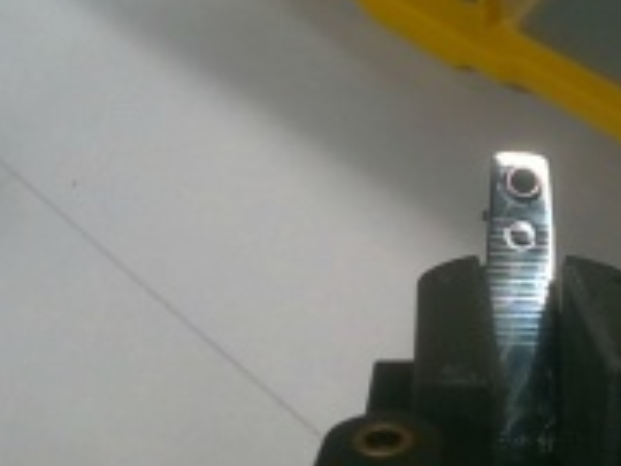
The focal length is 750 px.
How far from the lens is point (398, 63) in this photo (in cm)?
33.1

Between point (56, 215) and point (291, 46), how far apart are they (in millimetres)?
123

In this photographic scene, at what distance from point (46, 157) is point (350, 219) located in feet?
0.464

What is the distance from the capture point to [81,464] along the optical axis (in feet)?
0.916

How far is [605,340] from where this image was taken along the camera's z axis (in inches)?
3.05

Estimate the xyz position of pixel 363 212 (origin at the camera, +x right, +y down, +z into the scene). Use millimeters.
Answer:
(22, -8, 299)

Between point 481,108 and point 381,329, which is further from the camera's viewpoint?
point 481,108

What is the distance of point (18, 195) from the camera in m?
0.347

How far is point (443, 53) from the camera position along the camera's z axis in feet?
1.044

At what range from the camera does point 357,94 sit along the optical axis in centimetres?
32.8

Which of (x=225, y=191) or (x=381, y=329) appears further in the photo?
(x=225, y=191)

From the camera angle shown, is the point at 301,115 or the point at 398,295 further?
the point at 301,115

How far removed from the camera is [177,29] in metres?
0.372

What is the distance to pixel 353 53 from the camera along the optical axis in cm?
34.0

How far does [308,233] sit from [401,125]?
2.37 inches

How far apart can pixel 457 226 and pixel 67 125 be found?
7.19 inches

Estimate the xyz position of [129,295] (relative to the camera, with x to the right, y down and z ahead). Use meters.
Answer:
(-0.068, 0.025, 0.309)
